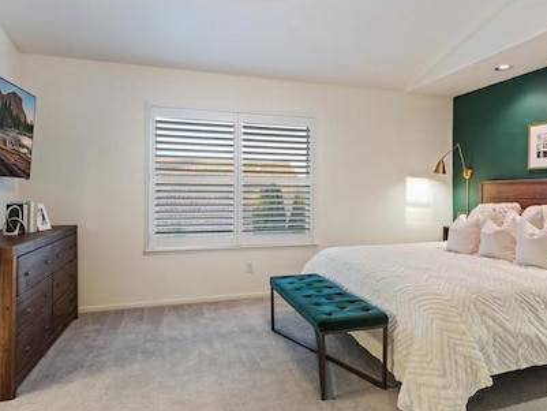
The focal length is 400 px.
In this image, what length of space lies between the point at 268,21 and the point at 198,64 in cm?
103

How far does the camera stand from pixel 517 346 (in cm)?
221

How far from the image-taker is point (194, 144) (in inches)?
174

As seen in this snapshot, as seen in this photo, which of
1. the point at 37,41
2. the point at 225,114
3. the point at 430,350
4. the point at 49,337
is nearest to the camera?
the point at 430,350

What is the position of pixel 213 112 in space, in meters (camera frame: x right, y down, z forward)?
(-0.64, -1.02, 4.46)

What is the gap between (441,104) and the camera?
5.25 m

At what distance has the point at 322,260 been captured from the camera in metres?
3.58

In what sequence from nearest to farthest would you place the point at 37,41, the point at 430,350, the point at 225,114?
the point at 430,350, the point at 37,41, the point at 225,114

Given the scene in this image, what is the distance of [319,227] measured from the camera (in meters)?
4.87

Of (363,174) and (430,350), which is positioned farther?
(363,174)

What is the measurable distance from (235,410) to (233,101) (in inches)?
127

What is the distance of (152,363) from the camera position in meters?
2.93

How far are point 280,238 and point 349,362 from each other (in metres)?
2.08

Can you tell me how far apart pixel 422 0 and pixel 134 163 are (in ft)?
10.3

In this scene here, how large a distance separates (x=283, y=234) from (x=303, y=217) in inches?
12.5

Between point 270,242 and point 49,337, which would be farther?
point 270,242

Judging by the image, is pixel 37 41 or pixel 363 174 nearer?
pixel 37 41

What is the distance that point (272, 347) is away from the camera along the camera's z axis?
316 centimetres

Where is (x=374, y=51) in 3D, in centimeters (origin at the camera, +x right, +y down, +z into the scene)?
(105, -160, 407)

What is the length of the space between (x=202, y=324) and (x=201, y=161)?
170cm

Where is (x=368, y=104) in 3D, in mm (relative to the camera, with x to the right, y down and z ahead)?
(1221, -1281, 5000)

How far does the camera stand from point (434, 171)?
512cm

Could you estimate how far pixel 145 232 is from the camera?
434 cm
